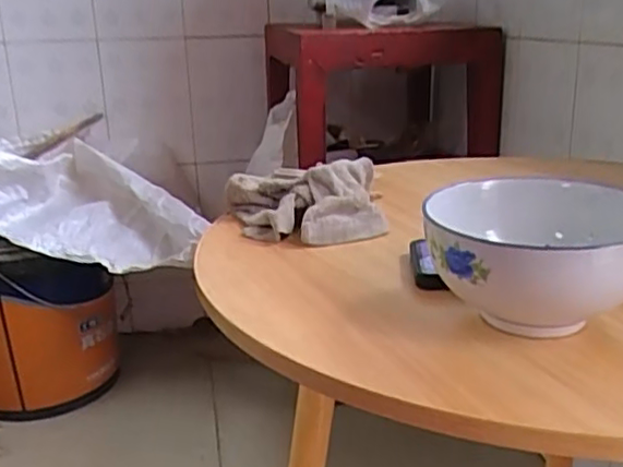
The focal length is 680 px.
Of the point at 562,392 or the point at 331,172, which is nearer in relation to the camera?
the point at 562,392

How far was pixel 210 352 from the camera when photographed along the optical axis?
5.740 feet

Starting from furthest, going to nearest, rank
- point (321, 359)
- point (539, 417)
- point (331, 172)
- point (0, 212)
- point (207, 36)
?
point (207, 36), point (0, 212), point (331, 172), point (321, 359), point (539, 417)

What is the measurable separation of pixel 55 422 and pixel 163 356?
32.6 centimetres

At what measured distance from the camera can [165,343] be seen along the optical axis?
6.045 ft

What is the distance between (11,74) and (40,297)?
54.5 cm

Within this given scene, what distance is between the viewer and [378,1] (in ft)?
4.879

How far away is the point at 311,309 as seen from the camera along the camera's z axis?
449 mm

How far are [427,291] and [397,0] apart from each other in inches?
46.94

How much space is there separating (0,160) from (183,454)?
0.703m

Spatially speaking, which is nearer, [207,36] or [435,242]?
[435,242]

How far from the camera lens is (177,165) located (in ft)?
5.962

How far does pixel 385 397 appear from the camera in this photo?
350 mm

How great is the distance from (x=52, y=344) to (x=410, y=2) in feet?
3.561

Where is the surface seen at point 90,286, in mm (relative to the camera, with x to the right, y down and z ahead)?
(-480, 115, 1481)

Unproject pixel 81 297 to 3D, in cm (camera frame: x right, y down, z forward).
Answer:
(-50.1, 13.9, 148.7)

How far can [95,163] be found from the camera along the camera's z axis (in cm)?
150.3

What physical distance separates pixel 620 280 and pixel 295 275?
0.753 ft

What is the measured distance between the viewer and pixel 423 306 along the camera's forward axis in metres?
0.461

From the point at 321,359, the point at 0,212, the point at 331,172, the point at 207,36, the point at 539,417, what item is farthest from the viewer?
the point at 207,36

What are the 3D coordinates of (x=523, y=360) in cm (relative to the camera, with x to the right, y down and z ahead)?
(11.9, 7.1, 37.8)

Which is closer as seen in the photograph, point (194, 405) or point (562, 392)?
point (562, 392)

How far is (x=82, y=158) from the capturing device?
1.515m
